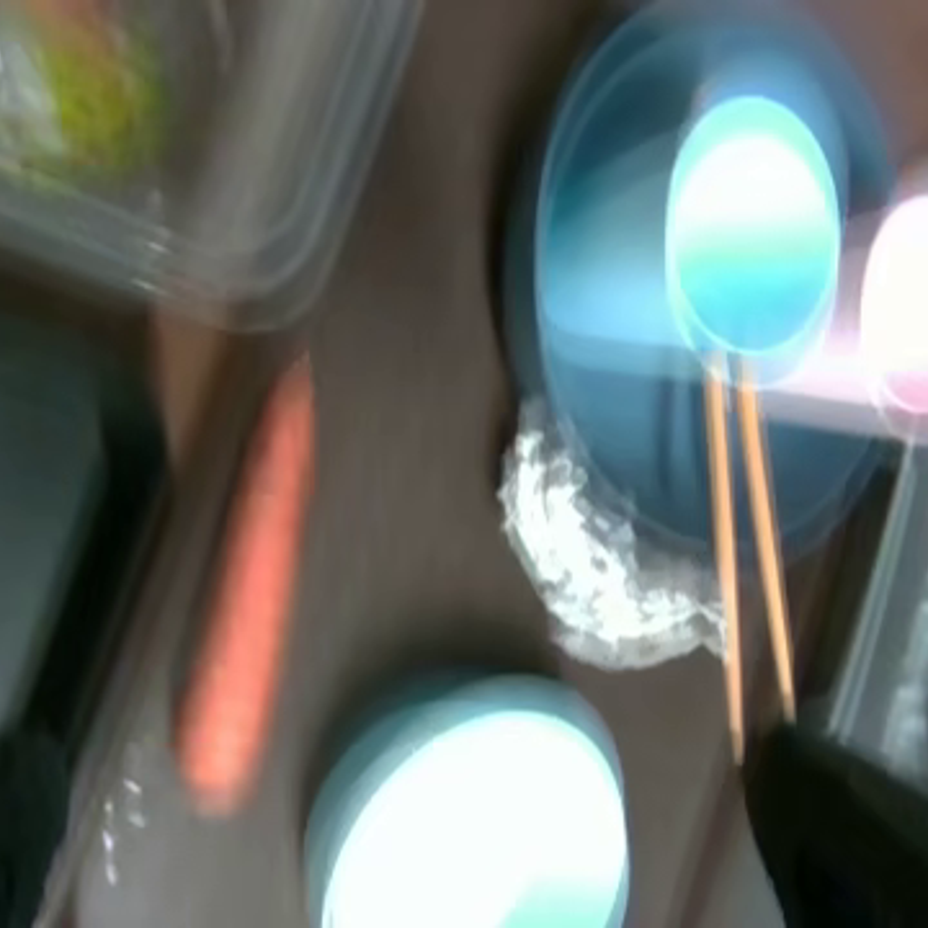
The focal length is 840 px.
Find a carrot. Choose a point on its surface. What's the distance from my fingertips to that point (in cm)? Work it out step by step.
Where the fingertips would meet: pixel (389, 762), depth ≈ 9.5 cm
Carrot: pixel (228, 705), depth ≈ 24.5 cm
Ahead = object depth − fingertip depth = 24.5 − 9.5 = 15.0 cm
Right of the fingertips ≈ -4.9 cm
Down from the fingertips ≈ 3.6 cm
Distance = √(ahead² + right² + down²) = √(15.0² + (-4.9)² + 3.6²) = 16.2 cm
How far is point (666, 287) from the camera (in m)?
0.241
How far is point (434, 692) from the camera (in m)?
0.314
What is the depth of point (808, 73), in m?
0.324
